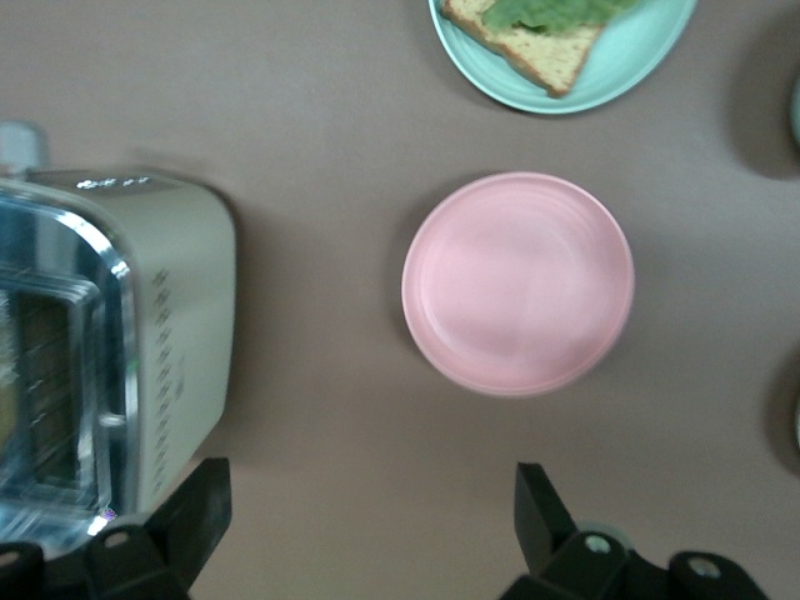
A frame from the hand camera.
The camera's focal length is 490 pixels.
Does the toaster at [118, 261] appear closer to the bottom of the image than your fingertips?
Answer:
nope
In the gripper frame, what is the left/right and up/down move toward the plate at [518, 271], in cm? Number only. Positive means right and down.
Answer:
(11.1, -6.8)
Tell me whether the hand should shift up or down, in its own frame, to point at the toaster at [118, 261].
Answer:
up
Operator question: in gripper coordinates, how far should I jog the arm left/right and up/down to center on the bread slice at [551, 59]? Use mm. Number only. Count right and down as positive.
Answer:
(122, -231)
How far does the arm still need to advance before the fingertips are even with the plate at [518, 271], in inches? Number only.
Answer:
10.8
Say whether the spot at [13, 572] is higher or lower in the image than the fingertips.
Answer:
lower
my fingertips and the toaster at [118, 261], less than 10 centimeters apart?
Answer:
nope
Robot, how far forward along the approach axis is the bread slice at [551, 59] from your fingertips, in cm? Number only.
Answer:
22.2
